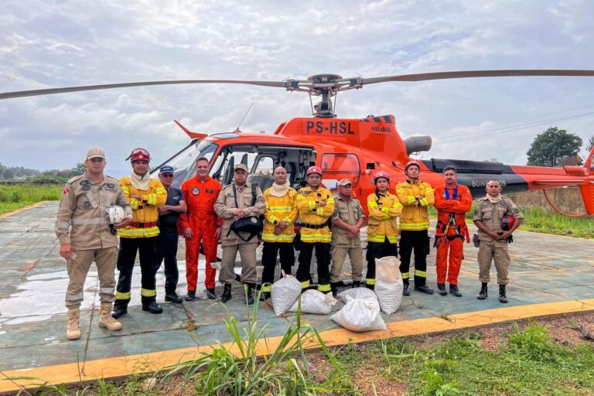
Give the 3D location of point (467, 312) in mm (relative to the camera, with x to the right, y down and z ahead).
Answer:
(2006, 1342, 4820)

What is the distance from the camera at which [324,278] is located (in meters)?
5.21

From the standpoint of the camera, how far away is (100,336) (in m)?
4.02

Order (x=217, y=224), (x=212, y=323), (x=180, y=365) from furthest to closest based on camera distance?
(x=217, y=224) > (x=212, y=323) > (x=180, y=365)

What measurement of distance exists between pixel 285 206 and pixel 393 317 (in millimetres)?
1830

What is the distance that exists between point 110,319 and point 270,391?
7.36 ft

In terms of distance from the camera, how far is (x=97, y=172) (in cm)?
416

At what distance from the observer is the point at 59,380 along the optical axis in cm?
304

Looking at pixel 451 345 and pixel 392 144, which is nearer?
pixel 451 345

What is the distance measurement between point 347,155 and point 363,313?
12.5 feet

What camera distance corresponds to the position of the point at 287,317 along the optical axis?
4.56 metres

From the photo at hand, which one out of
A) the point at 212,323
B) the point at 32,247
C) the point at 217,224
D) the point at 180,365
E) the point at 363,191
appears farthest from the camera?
the point at 32,247

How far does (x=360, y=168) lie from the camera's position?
7.32 m

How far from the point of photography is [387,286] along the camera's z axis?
15.8ft

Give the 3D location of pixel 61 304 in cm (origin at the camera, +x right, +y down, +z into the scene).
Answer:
(-291, 131, 507)

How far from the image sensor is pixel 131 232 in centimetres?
461

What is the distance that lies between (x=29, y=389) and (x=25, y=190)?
3456 centimetres

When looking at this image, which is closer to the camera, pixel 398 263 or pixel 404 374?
pixel 404 374

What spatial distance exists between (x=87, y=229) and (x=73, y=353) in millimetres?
1159

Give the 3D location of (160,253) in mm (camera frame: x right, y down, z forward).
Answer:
(-1713, 694, 5141)

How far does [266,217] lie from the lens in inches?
203

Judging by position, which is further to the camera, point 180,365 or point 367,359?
point 367,359

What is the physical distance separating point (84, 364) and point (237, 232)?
231 cm
